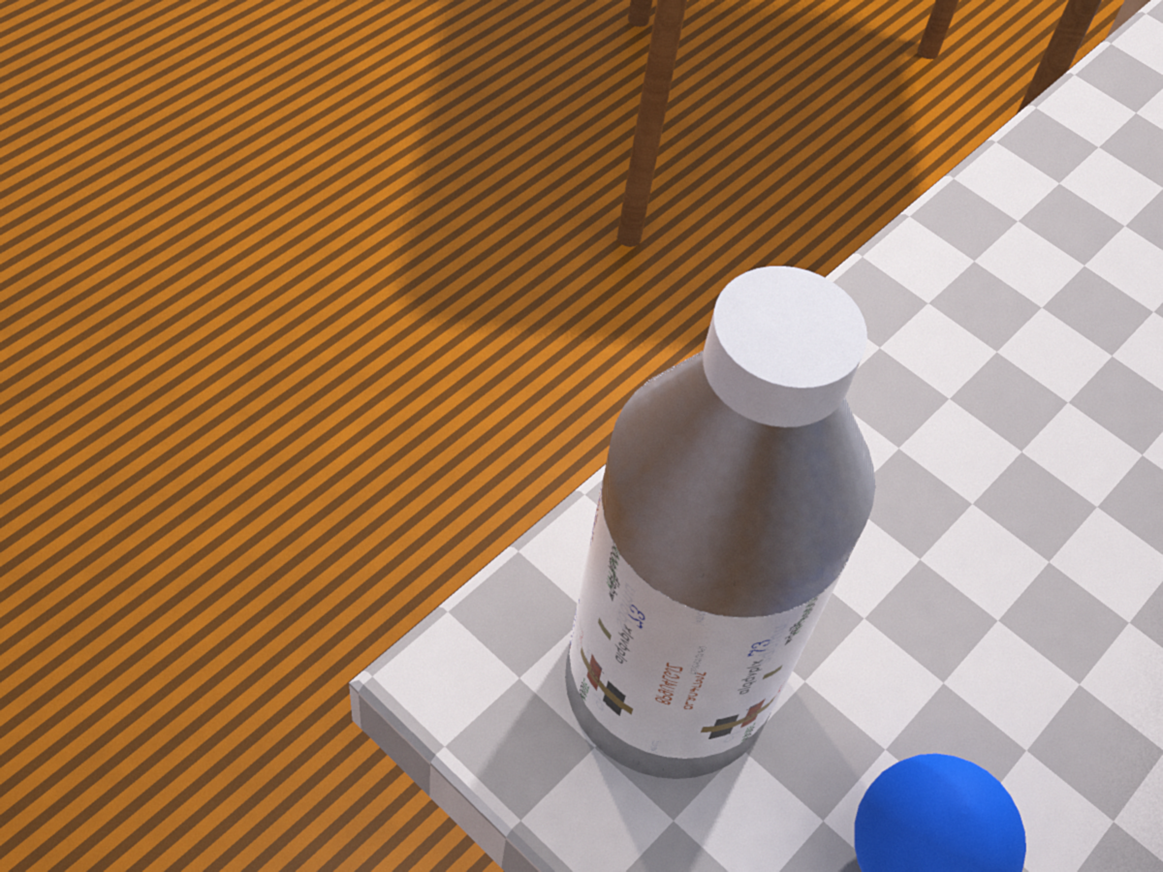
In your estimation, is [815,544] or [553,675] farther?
[553,675]

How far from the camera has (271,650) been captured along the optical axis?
129.3cm

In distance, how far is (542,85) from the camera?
5.747 feet

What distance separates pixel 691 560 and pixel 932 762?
10.7cm

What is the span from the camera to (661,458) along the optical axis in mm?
298

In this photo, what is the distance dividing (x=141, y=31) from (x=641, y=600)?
160.8 centimetres

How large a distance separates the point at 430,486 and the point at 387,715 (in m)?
1.019

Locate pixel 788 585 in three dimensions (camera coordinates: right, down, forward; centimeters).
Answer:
(4.4, 3.2, 30.3)

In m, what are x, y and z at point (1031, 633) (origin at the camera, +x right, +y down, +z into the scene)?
(0.135, 0.059, 0.427)

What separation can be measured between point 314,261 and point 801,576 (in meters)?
1.321

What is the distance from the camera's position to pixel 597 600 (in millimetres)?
344

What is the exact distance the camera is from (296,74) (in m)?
1.721

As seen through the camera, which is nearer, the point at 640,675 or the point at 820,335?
the point at 820,335

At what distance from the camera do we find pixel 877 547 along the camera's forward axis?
439 mm

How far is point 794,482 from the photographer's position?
0.289 m

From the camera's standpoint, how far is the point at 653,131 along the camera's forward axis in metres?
1.470

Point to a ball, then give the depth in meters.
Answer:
(938, 820), 0.347 meters

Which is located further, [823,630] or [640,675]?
[823,630]
